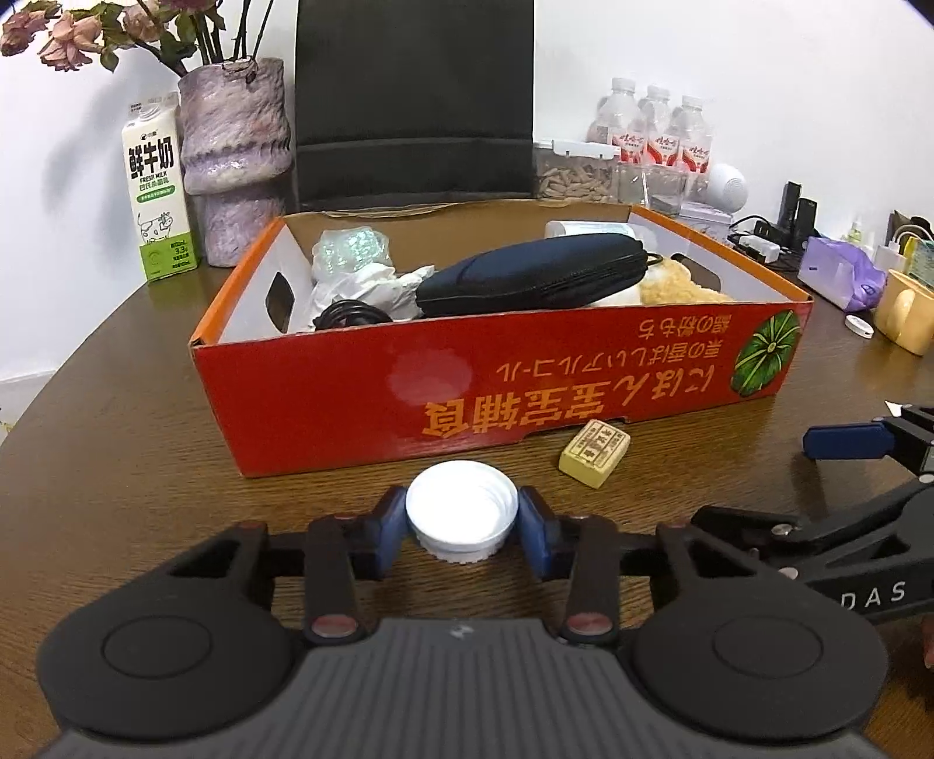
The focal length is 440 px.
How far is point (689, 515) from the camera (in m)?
0.168
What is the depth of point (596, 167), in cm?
45.3
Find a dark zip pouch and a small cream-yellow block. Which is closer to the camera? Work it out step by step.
Dark zip pouch: pixel (532, 275), depth ≈ 16.2 cm
Small cream-yellow block: pixel (594, 453), depth ≈ 18.4 cm
Comparison: 16.2 < 18.4
Answer: dark zip pouch
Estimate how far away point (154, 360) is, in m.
0.277
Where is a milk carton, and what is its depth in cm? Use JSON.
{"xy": [156, 193], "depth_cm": 38.5}
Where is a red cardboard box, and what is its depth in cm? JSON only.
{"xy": [467, 386], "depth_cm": 17.6}
